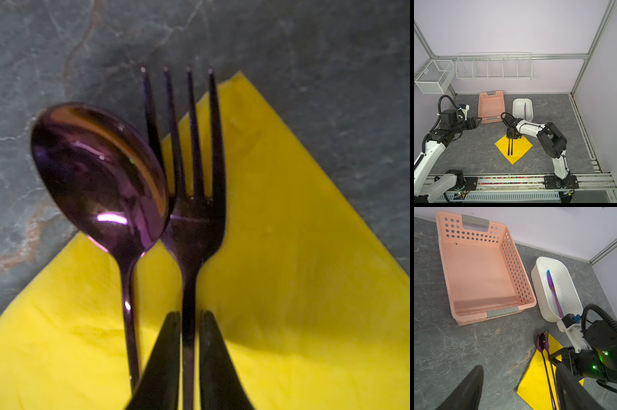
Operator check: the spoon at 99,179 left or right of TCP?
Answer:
left
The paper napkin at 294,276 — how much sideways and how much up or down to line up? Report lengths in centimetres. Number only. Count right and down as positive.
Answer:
(+3.7, -2.1)
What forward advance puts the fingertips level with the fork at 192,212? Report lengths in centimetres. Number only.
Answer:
0.8
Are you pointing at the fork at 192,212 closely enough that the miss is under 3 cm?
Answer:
no
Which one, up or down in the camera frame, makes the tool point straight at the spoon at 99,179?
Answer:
up
